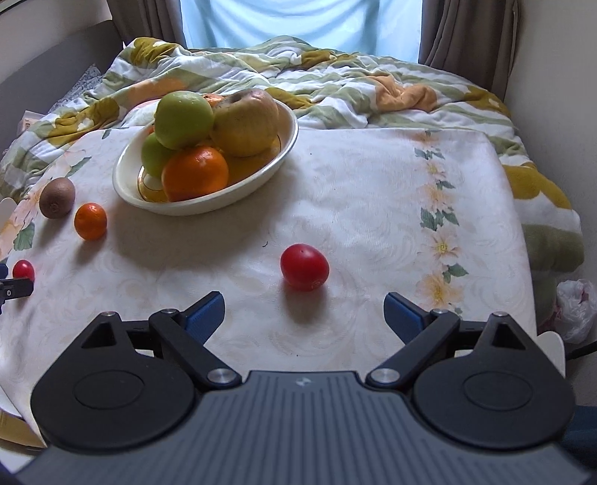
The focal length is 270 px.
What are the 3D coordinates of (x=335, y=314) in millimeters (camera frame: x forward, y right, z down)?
(175, 22, 56)

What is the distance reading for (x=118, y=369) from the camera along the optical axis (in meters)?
0.050

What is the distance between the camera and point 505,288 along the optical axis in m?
0.167

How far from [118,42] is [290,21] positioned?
1048 mm

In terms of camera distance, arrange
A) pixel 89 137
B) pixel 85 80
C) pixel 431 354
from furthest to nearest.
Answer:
1. pixel 85 80
2. pixel 89 137
3. pixel 431 354

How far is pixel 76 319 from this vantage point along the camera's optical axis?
0.169m

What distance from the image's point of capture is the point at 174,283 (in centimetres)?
19.2

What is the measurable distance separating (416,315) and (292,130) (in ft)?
0.673

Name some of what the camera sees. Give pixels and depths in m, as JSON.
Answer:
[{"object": "piled bowl", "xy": [239, 185], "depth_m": 0.205}]

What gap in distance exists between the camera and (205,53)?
912mm

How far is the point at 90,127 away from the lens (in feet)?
2.507

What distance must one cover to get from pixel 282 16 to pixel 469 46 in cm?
94.0

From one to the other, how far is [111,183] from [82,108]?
36.32 inches

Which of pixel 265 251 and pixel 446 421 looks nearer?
pixel 446 421

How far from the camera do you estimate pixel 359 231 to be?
0.709 feet

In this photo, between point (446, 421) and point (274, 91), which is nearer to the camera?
point (446, 421)

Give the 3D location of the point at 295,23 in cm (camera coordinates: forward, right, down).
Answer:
(115.8, -3.2, -106.9)

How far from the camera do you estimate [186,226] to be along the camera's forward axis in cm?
22.6
